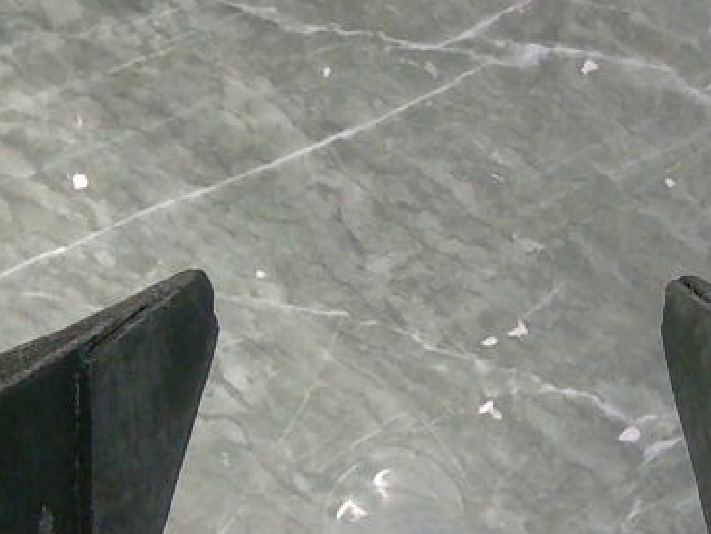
**Question:** Find the real distance, not the image one, between the spot at x=592, y=340 and the spot at x=698, y=309. (Unit: mm)
**Answer:** About 265 mm apart.

**Question:** Say the depth of the spot at x=632, y=29. (Unit: mm)
**Answer:** Roughly 392 mm.

**Question:** how far away is the spot at x=503, y=218 from the camera in this shot
(Unit: mm)
**Answer:** Depth: 384 mm.

**Question:** What's the z-distance of the spot at x=580, y=504 from the camera in mm?
**Answer:** 373 mm or so.

**Question:** The spot at x=592, y=340 closer than the spot at x=698, y=309? Answer yes or no.
**Answer:** No.

**Question:** Work out how far the spot at x=236, y=251 is from the camera's viewpoint. (Unit: mm)
**Answer:** It's 383 mm away.

**Question:** Distance, the spot at x=632, y=29 to the spot at x=76, y=357 in mm?
**Answer:** I'd say 372 mm.

